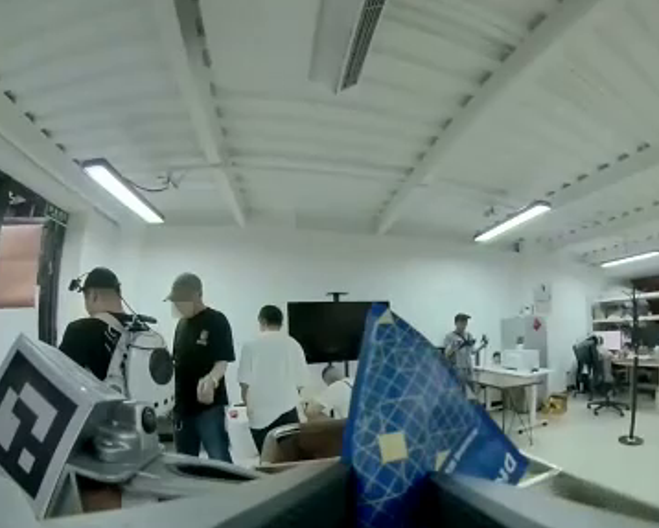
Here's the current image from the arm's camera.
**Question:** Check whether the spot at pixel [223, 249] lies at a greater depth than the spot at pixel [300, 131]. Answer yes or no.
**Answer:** Yes.

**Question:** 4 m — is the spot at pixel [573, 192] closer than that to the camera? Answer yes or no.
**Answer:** Yes.

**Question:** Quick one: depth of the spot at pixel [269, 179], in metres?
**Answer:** 2.92 m.

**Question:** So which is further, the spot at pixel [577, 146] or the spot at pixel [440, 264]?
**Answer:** The spot at pixel [440, 264].

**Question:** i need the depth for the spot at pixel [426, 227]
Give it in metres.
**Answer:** 3.81 m.

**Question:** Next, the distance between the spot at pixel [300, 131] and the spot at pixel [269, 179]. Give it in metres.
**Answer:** 0.82 m.

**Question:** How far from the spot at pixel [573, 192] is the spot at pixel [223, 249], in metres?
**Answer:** 4.06 m.

